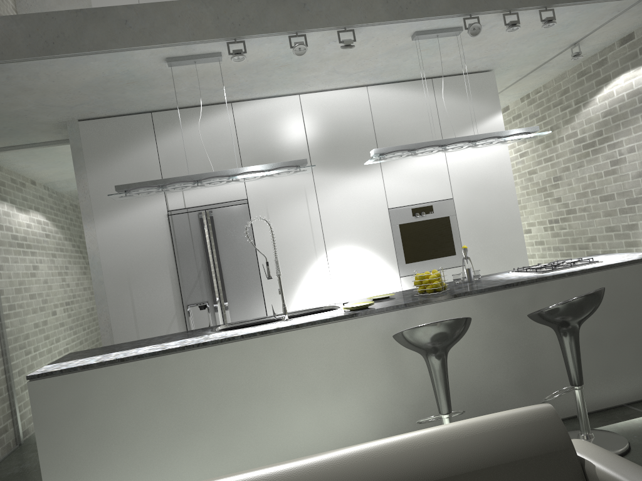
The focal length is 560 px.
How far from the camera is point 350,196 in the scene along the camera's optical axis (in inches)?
218

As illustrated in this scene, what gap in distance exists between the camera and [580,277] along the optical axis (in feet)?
12.5

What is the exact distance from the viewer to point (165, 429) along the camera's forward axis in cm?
333

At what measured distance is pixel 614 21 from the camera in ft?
16.4

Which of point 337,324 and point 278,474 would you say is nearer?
point 278,474

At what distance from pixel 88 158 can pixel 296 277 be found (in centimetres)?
224

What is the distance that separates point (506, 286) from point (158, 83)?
10.4ft

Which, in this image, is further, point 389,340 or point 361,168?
point 361,168

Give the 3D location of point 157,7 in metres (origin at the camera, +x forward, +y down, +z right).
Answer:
(3.85, -1.62, -1.13)

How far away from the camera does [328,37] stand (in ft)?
13.9

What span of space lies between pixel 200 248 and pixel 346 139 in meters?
1.80

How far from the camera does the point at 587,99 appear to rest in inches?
242

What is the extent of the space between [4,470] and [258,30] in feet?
14.0

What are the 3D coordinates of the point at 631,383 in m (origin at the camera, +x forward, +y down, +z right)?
(3.84, 0.99, 2.14)

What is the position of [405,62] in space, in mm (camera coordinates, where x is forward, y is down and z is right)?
(5151, -1647, 787)

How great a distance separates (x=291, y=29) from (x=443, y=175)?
2.42 meters

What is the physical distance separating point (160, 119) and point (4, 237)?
80.2 inches

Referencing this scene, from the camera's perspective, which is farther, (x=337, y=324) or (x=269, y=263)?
(x=269, y=263)

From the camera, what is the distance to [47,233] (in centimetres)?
568

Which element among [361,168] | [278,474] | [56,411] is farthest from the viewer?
[361,168]

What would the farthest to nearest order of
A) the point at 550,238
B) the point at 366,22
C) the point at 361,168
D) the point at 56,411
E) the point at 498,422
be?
the point at 550,238
the point at 361,168
the point at 366,22
the point at 56,411
the point at 498,422

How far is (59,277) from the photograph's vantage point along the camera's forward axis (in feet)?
18.6

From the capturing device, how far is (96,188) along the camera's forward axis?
516 centimetres
